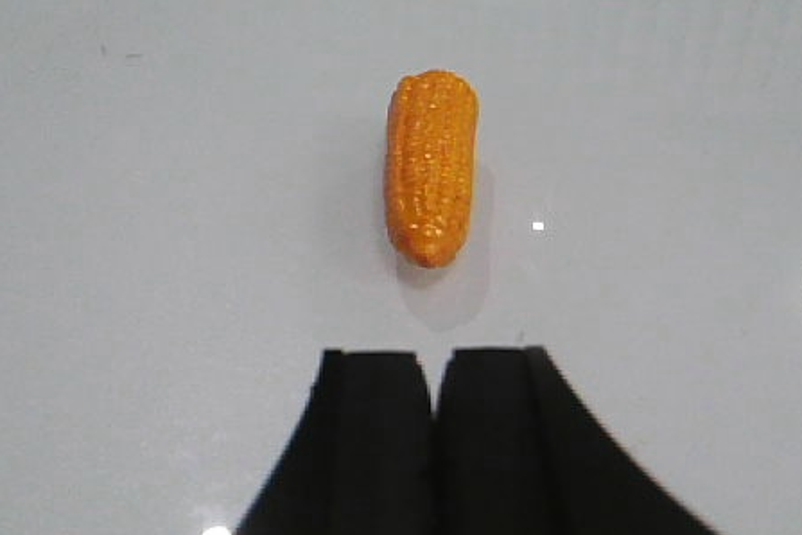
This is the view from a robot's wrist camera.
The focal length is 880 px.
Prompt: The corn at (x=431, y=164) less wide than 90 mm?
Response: yes

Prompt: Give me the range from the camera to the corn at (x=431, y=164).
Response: 39.4 cm

